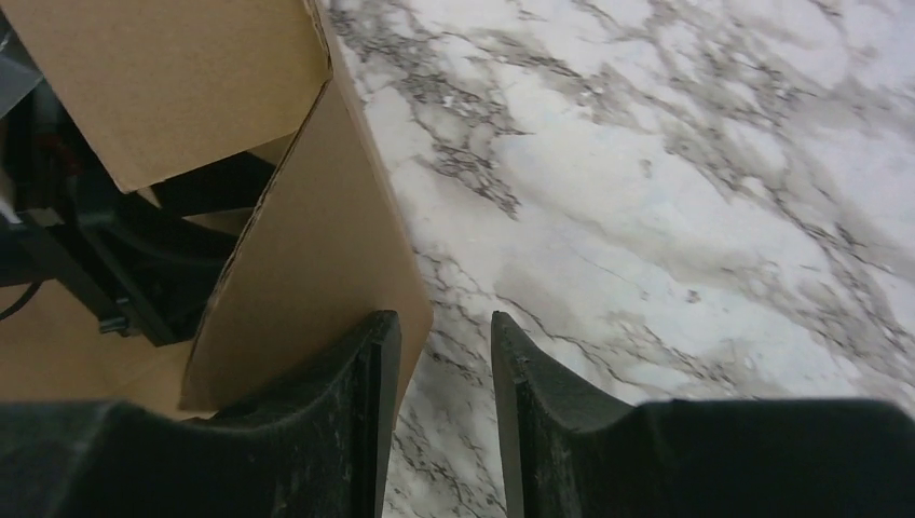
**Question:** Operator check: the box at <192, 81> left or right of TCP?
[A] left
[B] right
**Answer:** A

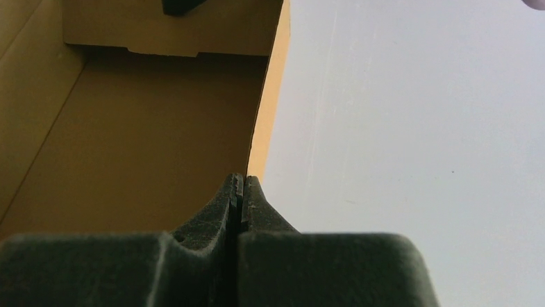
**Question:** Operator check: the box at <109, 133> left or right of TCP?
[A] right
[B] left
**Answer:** B

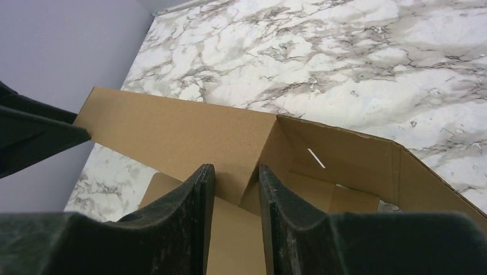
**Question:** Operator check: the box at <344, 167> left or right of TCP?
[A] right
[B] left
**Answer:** A

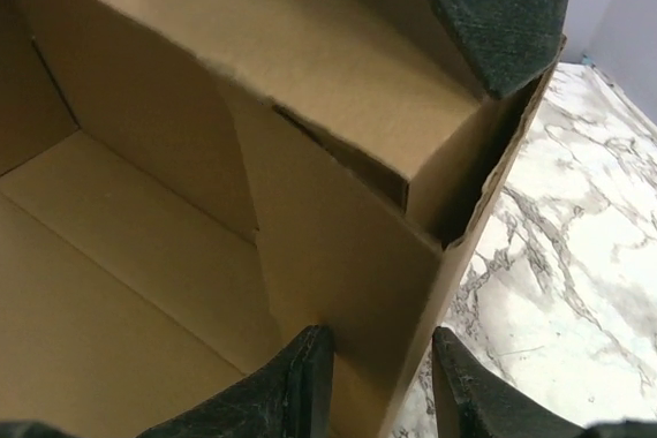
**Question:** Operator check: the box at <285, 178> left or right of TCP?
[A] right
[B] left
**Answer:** B

